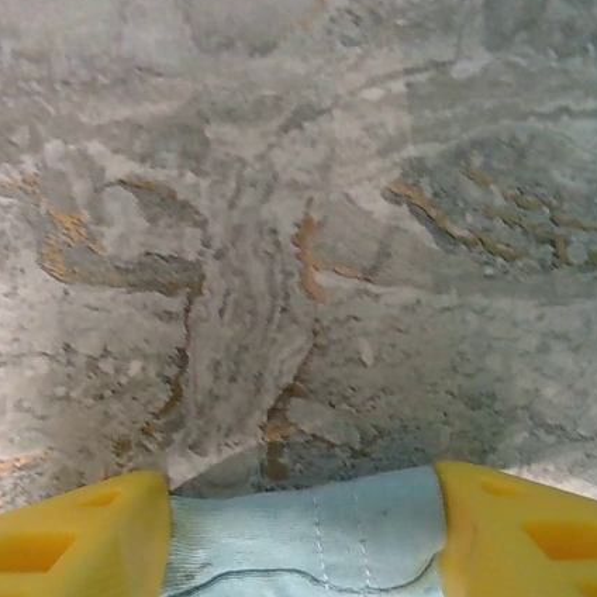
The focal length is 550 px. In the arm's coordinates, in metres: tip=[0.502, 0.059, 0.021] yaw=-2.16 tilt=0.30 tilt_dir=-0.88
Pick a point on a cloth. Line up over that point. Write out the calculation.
Cloth: pixel (341, 551)
Going straight down, the gripper lands at: (298, 491)
Offset right in the picture ~ 0.006 m
Offset up in the picture ~ -0.007 m
Picture right, in the arm's axes = (cos(yaw), sin(yaw)) = (cos(-2.16), sin(-2.16)) = (-0.556, -0.831)
Picture up, in the arm's axes = (-sin(yaw), cos(yaw)) = (0.831, -0.556)
Move = offset right * picture right + offset up * picture up = 0.006 * (-0.556, -0.831) + (-0.007) * (0.831, -0.556) = (-0.009, -0.001) m
Target = tip + move = (0.502, 0.059) + (-0.009, -0.001) = (0.493, 0.058) m
Distance to move = sqrt((-0.009)**2 + (-0.001)**2) = 0.009 m
Lined up already (within 0.02 m)? 0.009 < 0.02, so yes
